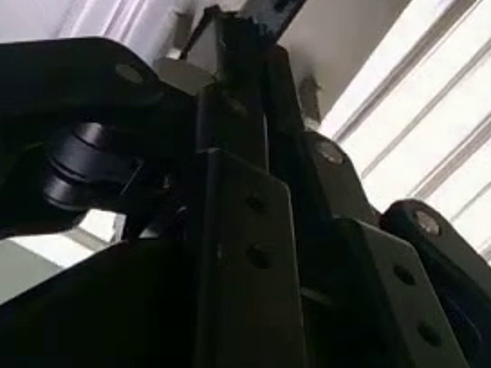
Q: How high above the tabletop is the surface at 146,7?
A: roughly 0.000 metres
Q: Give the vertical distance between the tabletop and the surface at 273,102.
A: roughly 0.092 metres
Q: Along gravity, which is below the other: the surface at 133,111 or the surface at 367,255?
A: the surface at 133,111
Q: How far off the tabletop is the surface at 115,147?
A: roughly 0.121 metres
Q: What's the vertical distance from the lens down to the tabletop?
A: roughly 0.209 metres
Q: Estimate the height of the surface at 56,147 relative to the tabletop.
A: roughly 0.122 metres
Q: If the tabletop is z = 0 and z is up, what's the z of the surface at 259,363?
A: roughly 0.163 metres
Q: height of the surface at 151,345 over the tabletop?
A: roughly 0.157 metres
